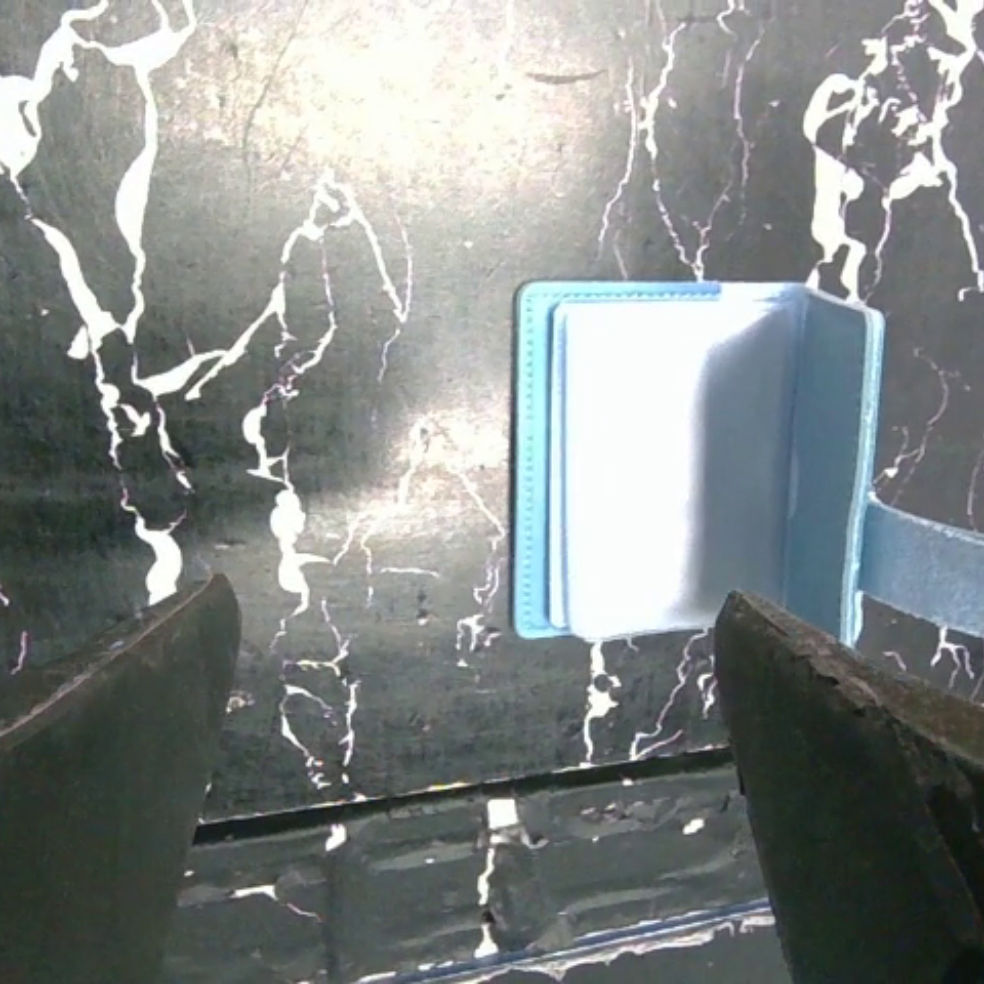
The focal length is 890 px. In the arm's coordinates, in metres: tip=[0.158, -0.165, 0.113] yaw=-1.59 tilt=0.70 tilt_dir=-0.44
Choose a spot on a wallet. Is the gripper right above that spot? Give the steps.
Wallet: pixel (693, 429)
Spot straight below the gripper: (355, 479)
Offset right in the picture ~ 0.100 m
Offset up in the picture ~ 0.010 m
Picture right, in the arm's axes = (cos(yaw), sin(yaw)) = (cos(-1.59), sin(-1.59)) = (-0.019, -1.000)
Picture up, in the arm's axes = (-sin(yaw), cos(yaw)) = (1.000, -0.019)
Move = offset right * picture right + offset up * picture up = 0.100 * (-0.019, -1.000) + 0.010 * (1.000, -0.019) = (0.008, -0.100) m
Target = tip + move = (0.158, -0.165) + (0.008, -0.100) = (0.166, -0.265) m
Distance to move = sqrt(0.008**2 + (-0.100)**2) = 0.100 m
Lined up (within 0.02 m)? 0.100 >= 0.02, so no
